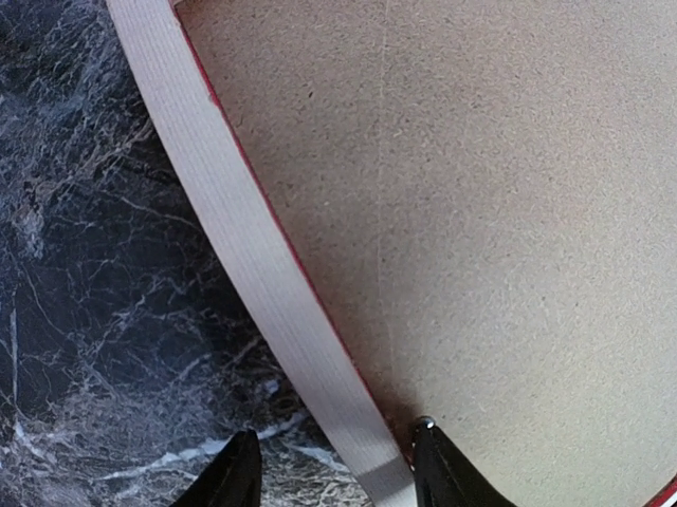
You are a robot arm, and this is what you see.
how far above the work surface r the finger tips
1.5 centimetres

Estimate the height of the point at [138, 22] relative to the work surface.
1.7 centimetres

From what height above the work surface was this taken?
9.9 centimetres

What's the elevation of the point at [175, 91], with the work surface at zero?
1.8 centimetres

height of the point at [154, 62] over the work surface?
1.8 centimetres

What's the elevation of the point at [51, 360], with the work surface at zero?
0.0 centimetres

